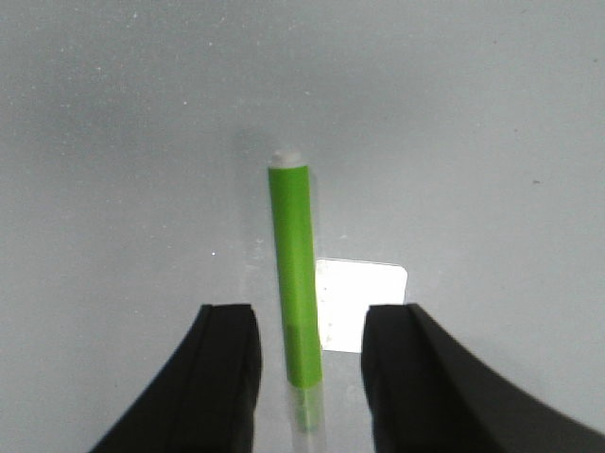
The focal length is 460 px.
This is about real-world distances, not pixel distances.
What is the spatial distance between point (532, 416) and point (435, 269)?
0.134 metres

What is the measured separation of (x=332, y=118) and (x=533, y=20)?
8.6 centimetres

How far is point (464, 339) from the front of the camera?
0.686ft

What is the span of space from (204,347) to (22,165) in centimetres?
13.8

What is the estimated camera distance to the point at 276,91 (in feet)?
0.606

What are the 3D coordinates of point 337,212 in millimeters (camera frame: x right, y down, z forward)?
(16, -1, 196)

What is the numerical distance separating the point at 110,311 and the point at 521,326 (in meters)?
0.180

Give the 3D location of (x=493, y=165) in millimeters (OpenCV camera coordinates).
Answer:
(80, -21, 194)

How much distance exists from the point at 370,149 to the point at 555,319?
4.46 inches

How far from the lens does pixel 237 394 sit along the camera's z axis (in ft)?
0.270

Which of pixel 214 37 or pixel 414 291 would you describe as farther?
pixel 414 291

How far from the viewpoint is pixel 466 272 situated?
203 millimetres

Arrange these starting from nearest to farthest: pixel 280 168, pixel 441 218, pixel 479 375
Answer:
1. pixel 479 375
2. pixel 280 168
3. pixel 441 218

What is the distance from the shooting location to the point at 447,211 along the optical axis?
197mm

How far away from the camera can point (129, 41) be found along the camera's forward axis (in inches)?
7.05

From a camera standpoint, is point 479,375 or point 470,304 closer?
point 479,375

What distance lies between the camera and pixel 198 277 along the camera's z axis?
19.9 cm

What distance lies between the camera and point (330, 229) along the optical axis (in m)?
0.198

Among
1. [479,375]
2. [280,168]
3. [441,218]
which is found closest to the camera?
[479,375]

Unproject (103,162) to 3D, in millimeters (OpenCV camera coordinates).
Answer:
(-79, -21, 188)

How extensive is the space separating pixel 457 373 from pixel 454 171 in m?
0.127

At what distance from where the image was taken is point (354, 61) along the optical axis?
18.3cm
